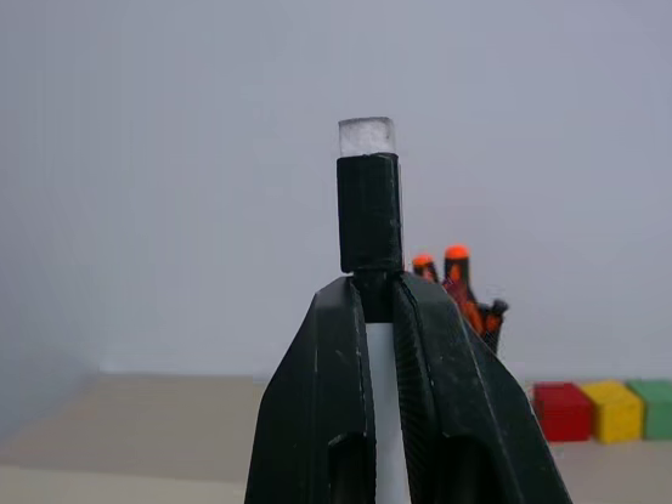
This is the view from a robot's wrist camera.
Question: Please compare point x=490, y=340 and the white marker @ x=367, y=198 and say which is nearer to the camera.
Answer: the white marker @ x=367, y=198

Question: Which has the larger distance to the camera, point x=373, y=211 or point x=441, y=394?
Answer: point x=373, y=211

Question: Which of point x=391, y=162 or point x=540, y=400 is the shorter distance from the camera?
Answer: point x=391, y=162

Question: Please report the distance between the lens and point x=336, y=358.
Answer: approximately 2.7 inches

